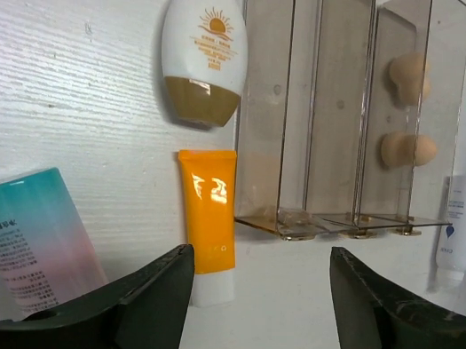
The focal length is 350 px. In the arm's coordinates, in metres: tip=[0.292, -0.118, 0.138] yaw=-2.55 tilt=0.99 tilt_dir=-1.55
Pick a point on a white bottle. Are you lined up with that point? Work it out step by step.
White bottle: at (203, 42)
Spot straight below the gripper: (155, 224)
Gap right in the image ~ 0.025 m
Gap up in the image ~ 0.121 m
Image right, in the arm's axes = (cos(yaw), sin(yaw)) = (cos(-2.55), sin(-2.55)) = (-0.830, -0.558)
Image up, in the arm's axes = (-sin(yaw), cos(yaw)) = (0.558, -0.830)
Move = gap right * image right + gap up * image up = 0.025 * (-0.830, -0.558) + 0.121 * (0.558, -0.830) = (0.047, -0.114) m
Goal = tip + move = (0.292, -0.118) + (0.047, -0.114) = (0.339, -0.232) m
Distance to move = sqrt(0.047**2 + (-0.114)**2) = 0.123 m
Lined up (within 0.02 m)? 0.123 >= 0.02, so no
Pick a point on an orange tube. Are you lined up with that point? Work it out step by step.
Orange tube: at (207, 170)
Spot straight below the gripper: (155, 224)
Gap right in the image ~ 0.035 m
Gap up in the image ~ 0.038 m
Image right, in the arm's axes = (cos(yaw), sin(yaw)) = (cos(-2.55), sin(-2.55)) = (-0.830, -0.558)
Image up, in the arm's axes = (-sin(yaw), cos(yaw)) = (0.558, -0.830)
Move = gap right * image right + gap up * image up = 0.035 * (-0.830, -0.558) + 0.038 * (0.558, -0.830) = (-0.008, -0.051) m
Goal = tip + move = (0.292, -0.118) + (-0.008, -0.051) = (0.284, -0.169) m
Distance to move = sqrt((-0.008)**2 + (-0.051)**2) = 0.052 m
Lined up (within 0.02 m)? 0.052 >= 0.02, so no
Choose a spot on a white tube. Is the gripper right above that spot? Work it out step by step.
White tube: at (455, 244)
Spot straight below the gripper: (155, 224)
Gap right in the image ~ 0.392 m
Gap up in the image ~ -0.055 m
Image right, in the arm's axes = (cos(yaw), sin(yaw)) = (cos(-2.55), sin(-2.55)) = (-0.830, -0.558)
Image up, in the arm's axes = (-sin(yaw), cos(yaw)) = (0.558, -0.830)
Move = gap right * image right + gap up * image up = 0.392 * (-0.830, -0.558) + (-0.055) * (0.558, -0.830) = (-0.356, -0.173) m
Goal = tip + move = (0.292, -0.118) + (-0.356, -0.173) = (-0.064, -0.291) m
Distance to move = sqrt((-0.356)**2 + (-0.173)**2) = 0.396 m
Lined up (within 0.02 m)? 0.396 >= 0.02, so no
